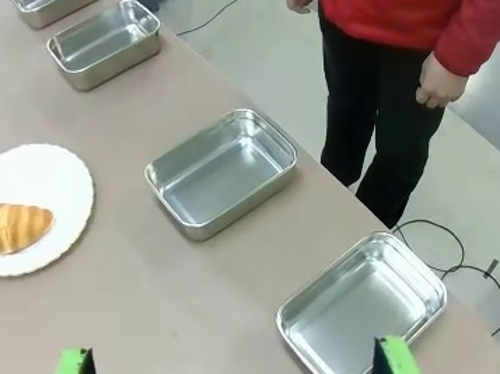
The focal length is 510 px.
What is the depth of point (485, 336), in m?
0.56
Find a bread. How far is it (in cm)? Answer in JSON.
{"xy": [4, 229], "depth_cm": 65.3}
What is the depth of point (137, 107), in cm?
80.0
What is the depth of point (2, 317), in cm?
63.2
